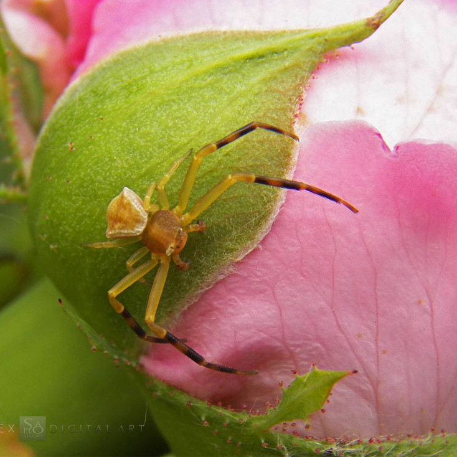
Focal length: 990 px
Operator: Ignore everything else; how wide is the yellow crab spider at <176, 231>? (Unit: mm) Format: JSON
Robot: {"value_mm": 14}
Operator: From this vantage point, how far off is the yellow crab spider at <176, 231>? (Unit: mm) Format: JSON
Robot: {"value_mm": 58}
